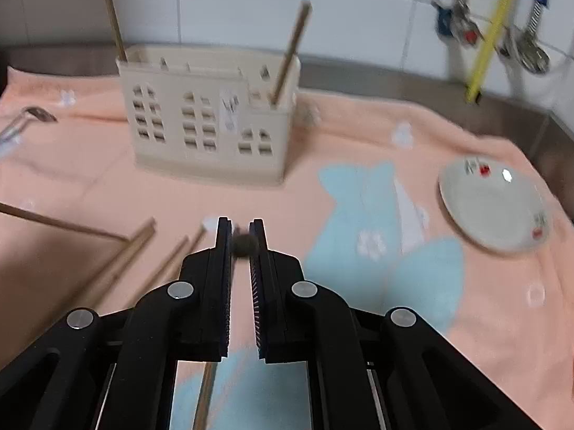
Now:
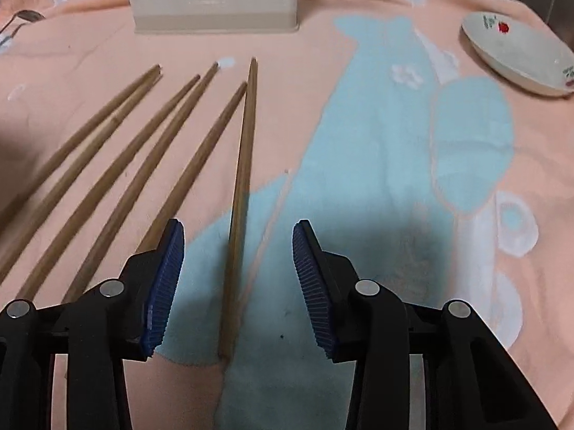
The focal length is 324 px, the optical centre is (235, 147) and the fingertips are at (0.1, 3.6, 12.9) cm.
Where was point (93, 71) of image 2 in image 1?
[96, 206]
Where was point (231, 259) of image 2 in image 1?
[199, 408]
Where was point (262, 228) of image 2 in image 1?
[222, 389]
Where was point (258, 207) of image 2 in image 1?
[221, 373]
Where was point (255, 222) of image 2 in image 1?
[218, 384]
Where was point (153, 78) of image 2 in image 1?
[148, 233]
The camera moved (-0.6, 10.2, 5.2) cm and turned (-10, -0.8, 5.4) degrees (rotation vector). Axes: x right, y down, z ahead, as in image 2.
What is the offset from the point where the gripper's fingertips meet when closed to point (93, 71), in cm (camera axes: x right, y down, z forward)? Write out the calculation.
Same point in image 1: (96, 206)
Lens distortion: too large to triangulate
Estimated depth ≈ 29.9 cm
Right of the camera ≈ -14.4 cm
Down from the camera ≈ -7.7 cm
Offset = (right, down, depth) - fingertips = (-14.4, -7.7, 29.9) - (0.1, 3.6, 12.9) = (-14.5, -11.3, 17.0) cm
Between the fingers? no
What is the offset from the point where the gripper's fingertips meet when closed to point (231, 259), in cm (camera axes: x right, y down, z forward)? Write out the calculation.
Same point in image 1: (199, 408)
Lens distortion: too large to triangulate
Estimated depth ≈ 15.9 cm
Right of the camera ≈ -0.2 cm
Down from the camera ≈ 5.8 cm
Offset = (right, down, depth) - fingertips = (-0.2, 5.8, 15.9) - (0.1, 3.6, 12.9) = (-0.3, 2.2, 3.0) cm
Between the fingers? no
